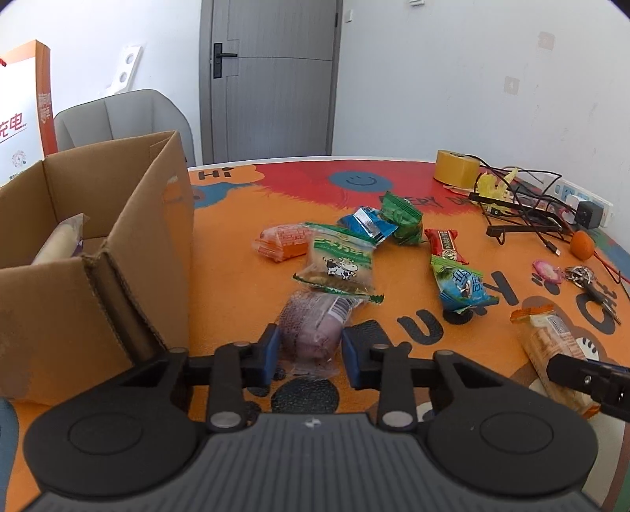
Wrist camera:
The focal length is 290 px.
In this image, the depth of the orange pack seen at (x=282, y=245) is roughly 23 centimeters.
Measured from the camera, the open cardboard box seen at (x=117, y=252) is 8 centimeters away.
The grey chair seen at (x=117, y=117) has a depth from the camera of 65 centimeters.
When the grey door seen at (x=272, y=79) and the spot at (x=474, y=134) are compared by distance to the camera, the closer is the spot at (x=474, y=134).
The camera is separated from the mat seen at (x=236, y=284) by 21 centimeters.
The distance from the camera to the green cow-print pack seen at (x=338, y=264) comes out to 20 centimeters.
